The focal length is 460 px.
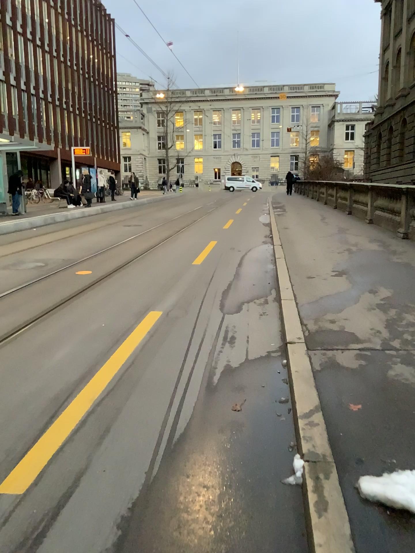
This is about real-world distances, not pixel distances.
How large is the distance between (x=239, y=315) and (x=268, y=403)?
192 cm

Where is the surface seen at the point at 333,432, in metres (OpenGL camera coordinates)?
(0.69, -0.89, -2.53)

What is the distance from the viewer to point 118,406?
3.04 metres

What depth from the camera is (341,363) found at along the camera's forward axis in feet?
11.2

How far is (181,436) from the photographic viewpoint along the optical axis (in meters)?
2.67

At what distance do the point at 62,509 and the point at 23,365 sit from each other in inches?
75.7

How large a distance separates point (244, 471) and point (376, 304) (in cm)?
296

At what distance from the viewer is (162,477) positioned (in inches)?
90.9

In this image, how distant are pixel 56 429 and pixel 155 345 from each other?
1.46m

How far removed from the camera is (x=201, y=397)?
314 centimetres

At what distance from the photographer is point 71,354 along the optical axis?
13.0ft

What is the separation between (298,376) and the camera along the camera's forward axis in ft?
10.9

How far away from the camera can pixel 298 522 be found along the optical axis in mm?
1980

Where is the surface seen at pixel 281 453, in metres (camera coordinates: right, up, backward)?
(0.40, -0.98, -2.47)

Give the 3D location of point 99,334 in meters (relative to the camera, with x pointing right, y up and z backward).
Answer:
(-1.04, -0.62, -4.46)

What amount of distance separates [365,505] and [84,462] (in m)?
1.41

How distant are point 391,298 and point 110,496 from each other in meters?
3.77

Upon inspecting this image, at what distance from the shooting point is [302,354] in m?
3.66
